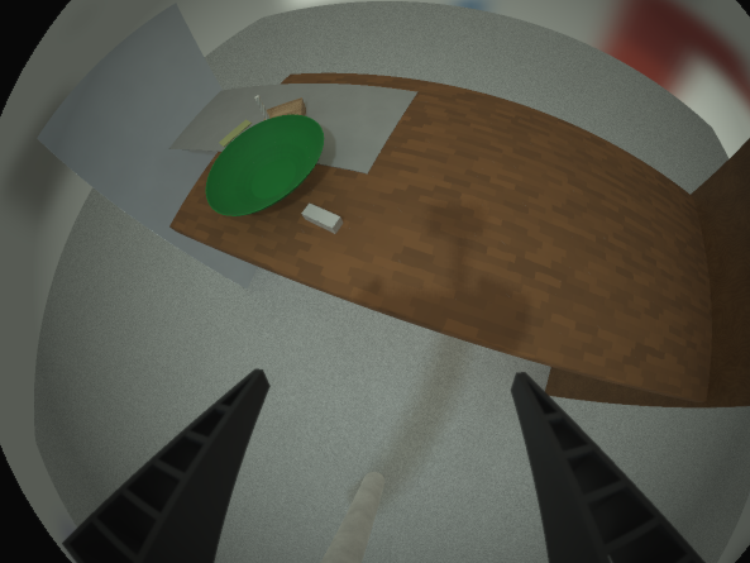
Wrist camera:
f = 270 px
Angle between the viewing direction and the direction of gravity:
20°
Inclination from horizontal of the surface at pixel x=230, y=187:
36°
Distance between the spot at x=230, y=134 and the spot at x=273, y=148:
191 millimetres
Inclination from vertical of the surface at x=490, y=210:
90°
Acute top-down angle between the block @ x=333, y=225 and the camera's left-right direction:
30°
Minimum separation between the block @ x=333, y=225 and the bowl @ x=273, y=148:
30 millimetres
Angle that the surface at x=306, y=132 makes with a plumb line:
47°
